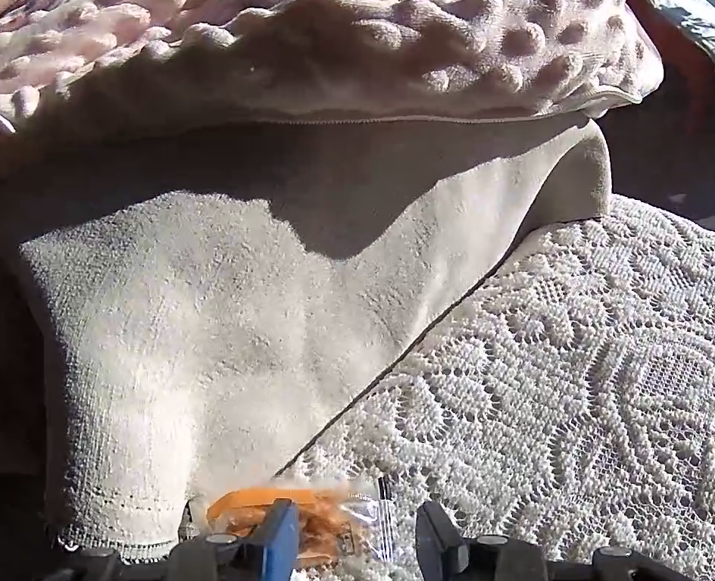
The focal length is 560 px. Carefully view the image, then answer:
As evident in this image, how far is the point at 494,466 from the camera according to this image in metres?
0.207

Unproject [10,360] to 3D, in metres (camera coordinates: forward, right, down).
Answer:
(0.277, -0.198, 0.033)

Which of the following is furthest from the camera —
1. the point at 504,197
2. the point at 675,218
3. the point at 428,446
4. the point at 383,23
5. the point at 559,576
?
the point at 675,218

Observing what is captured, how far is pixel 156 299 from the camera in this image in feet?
0.518

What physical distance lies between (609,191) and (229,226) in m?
0.237

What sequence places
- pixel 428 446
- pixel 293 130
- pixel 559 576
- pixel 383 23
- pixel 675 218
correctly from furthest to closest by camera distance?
1. pixel 675 218
2. pixel 428 446
3. pixel 293 130
4. pixel 383 23
5. pixel 559 576

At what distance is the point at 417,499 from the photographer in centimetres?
20.1

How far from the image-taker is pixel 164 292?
0.160 meters

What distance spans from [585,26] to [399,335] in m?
0.152

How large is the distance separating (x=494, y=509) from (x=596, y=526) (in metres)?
0.039

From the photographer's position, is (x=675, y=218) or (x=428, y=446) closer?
(x=428, y=446)

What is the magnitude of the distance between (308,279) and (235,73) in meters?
0.076

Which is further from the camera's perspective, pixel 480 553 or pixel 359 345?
pixel 359 345

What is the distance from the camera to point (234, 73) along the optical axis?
0.544 feet

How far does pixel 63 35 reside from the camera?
8.32 inches

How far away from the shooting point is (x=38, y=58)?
0.678 ft

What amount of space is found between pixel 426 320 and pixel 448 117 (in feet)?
0.351

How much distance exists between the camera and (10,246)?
7.11 inches

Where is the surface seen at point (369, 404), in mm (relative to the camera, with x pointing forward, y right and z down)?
(239, 5, 49)

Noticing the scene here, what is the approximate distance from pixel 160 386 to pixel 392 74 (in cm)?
11.7

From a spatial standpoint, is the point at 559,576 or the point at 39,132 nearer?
the point at 559,576

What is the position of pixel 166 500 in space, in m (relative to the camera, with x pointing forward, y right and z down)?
(0.155, -0.058, 0.062)

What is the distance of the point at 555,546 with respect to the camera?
0.177 meters
